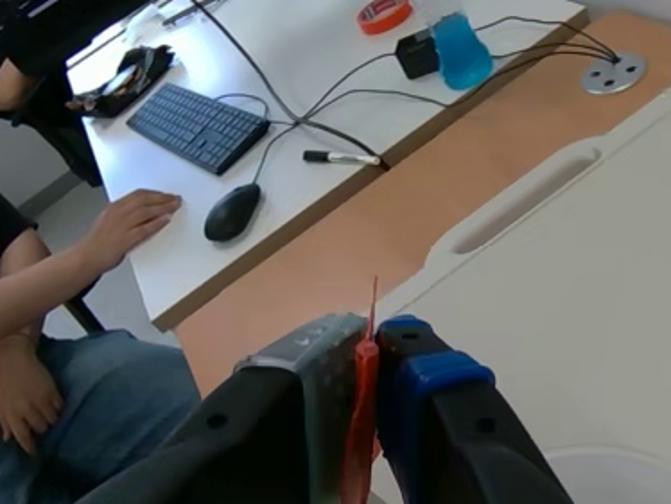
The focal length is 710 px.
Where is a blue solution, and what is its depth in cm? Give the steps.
Position in the image: (463, 58)
Opposite edges: (438, 23), (478, 83)
Span in pixels = √((478 − 438)² + (83 − 23)²) = 72 px
Actual span ≈ 9.1 cm
Distance = focal length × actual span ÷ span in pixels = 710 × 9.1 ÷ 72 = 89.7 cm
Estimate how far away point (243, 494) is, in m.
0.087
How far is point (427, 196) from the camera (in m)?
0.833
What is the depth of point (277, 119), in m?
1.094
